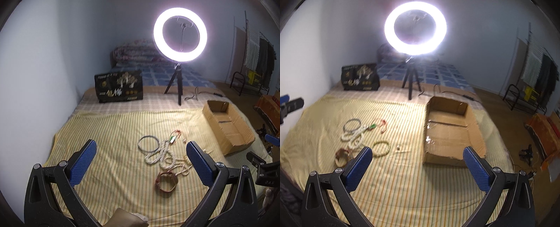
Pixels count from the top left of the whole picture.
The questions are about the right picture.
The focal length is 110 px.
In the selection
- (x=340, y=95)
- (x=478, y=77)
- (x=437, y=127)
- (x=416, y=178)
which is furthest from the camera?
(x=478, y=77)

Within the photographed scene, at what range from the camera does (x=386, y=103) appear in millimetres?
458

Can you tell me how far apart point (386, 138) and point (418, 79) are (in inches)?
14.03

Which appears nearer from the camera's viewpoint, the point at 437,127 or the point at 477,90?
the point at 437,127

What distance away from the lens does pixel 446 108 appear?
0.437 meters

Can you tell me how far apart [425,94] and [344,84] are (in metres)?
0.477

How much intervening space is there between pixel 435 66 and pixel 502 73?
4.508 feet

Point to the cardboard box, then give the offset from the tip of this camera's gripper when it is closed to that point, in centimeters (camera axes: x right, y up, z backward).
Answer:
(448,133), offset (10.3, -2.1, -22.5)

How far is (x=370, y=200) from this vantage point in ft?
0.561

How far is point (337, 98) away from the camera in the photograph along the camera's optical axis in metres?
0.450

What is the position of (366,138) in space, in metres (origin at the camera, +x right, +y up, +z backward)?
(-0.160, -0.070, -0.308)

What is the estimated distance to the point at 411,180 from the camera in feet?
0.746

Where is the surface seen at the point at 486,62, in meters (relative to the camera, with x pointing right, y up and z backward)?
(1.174, 0.927, -1.399)

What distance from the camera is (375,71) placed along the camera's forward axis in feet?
1.636

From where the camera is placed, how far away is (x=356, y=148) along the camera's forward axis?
272 mm

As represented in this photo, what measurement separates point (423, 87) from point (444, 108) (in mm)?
240

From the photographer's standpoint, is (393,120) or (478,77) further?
(478,77)

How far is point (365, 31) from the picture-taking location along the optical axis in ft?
2.247
